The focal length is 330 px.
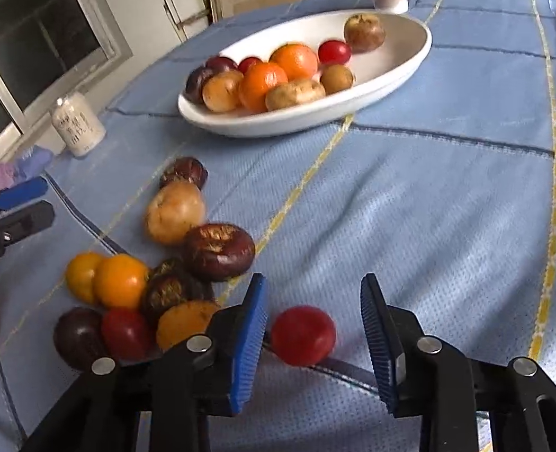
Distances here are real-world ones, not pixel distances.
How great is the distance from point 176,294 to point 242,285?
0.122 ft

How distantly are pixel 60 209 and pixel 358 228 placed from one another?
36.3cm

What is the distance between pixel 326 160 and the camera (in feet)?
0.722

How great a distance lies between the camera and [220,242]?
6.76 inches

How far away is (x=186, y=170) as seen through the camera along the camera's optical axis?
237mm

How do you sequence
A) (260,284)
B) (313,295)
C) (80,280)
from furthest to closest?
1. (80,280)
2. (313,295)
3. (260,284)

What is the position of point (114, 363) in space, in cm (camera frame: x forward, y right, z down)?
(7.4, -4.4, 3.7)

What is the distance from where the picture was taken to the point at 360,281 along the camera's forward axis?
15.7cm

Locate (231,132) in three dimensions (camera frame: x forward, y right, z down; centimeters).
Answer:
(24.2, -3.7, -7.1)

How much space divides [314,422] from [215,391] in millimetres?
73

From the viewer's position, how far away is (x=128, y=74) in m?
1.296

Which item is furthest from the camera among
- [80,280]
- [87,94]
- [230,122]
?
[87,94]

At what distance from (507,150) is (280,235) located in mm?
156

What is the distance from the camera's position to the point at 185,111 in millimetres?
276

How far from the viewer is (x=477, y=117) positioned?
19.5 cm

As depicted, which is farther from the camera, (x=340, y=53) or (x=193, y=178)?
(x=340, y=53)

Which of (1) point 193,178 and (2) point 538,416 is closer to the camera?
(2) point 538,416

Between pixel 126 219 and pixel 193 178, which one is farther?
pixel 126 219

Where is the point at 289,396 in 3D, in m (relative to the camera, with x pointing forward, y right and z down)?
(0.131, 0.003, 0.075)

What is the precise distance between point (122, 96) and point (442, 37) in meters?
0.538

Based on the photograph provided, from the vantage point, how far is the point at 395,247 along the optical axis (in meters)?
0.161

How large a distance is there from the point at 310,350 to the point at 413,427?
5.3 cm

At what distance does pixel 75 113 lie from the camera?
37.9 centimetres
